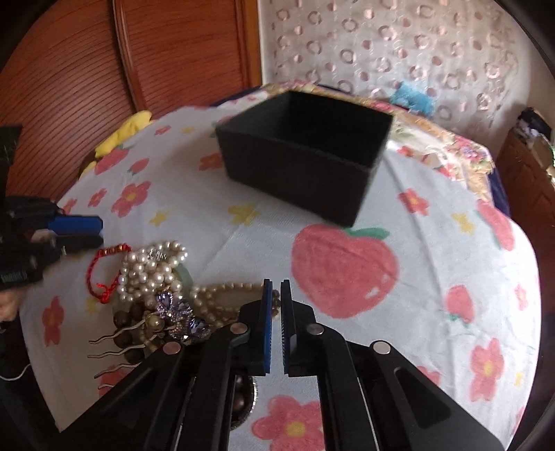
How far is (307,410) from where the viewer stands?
87mm

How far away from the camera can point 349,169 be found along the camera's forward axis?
11.8 cm

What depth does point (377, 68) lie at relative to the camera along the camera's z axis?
1229 millimetres

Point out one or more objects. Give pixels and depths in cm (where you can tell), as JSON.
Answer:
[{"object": "small metal dish", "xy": [250, 392], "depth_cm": 8.7}, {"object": "beige bead strand", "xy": [225, 287]}, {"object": "wooden wardrobe", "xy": [104, 69]}, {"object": "hair comb", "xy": [118, 351]}, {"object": "open black box", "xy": [298, 173], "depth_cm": 14.4}]

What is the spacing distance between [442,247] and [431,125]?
1175 millimetres

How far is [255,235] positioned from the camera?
158 millimetres

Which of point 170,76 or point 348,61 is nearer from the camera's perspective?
point 170,76

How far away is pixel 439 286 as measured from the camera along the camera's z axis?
12.3 centimetres

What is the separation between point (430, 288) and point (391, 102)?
1.861 meters

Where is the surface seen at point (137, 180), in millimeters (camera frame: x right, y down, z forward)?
(-168, -65, 214)

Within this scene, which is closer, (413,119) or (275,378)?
(275,378)

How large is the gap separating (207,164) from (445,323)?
26.3cm

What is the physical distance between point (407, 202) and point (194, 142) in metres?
0.262

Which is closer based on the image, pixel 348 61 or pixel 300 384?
pixel 300 384

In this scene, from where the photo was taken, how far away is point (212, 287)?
13.1 cm

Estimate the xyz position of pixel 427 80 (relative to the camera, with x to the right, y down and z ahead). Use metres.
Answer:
(1.235, -1.253, 1.060)

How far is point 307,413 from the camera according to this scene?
0.281ft

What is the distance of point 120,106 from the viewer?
555mm
